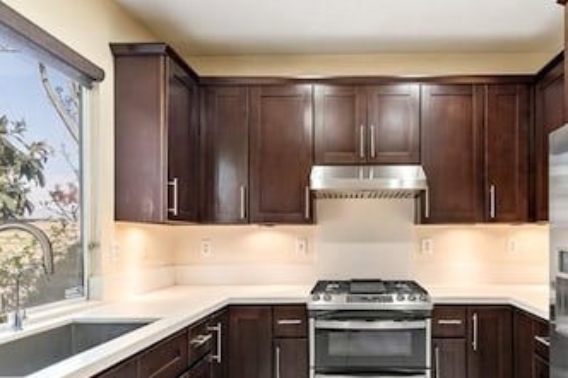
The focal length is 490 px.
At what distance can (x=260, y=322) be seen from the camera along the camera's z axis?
10.0 feet

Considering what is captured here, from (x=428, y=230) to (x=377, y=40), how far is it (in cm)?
141

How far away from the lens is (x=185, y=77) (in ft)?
11.1

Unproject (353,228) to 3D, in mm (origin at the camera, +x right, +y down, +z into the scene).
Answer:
(538, 304, 3649)

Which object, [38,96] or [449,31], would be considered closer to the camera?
[38,96]

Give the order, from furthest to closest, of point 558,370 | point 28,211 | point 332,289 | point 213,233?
point 213,233
point 332,289
point 28,211
point 558,370

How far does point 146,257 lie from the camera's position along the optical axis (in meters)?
3.40

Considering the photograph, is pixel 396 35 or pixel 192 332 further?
pixel 396 35

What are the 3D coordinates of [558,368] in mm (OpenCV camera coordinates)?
(1151, 752, 1866)

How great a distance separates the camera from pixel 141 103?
3059mm

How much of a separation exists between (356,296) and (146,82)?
1.77 metres

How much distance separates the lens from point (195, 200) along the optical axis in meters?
3.45

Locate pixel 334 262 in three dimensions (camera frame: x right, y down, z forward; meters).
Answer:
(0.40, 0.56, 3.67)

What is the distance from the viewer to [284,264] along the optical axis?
3734 mm

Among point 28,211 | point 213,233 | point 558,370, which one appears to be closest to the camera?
point 558,370

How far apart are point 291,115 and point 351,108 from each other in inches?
16.6

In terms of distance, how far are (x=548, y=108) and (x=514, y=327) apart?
1.40 metres

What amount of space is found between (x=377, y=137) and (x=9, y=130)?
2120 millimetres

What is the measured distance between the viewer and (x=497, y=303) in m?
2.83

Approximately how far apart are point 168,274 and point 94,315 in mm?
1337

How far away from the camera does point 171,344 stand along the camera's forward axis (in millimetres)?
2173

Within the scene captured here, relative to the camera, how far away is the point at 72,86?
2830 mm

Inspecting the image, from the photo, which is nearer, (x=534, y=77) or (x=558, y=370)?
(x=558, y=370)
